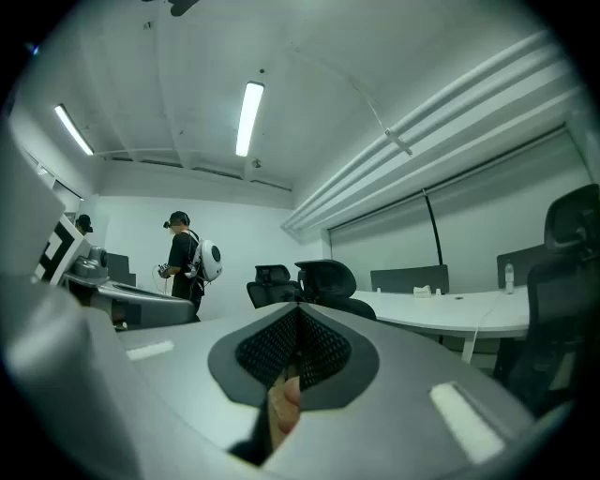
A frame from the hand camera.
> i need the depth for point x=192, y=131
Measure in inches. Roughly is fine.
68 in
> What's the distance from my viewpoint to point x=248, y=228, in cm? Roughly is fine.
278 cm
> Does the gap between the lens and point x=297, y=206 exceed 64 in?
Yep
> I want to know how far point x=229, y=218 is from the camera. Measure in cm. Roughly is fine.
264 cm
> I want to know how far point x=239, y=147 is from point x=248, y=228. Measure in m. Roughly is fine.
1.53 m
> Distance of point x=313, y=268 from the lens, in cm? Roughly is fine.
59 cm
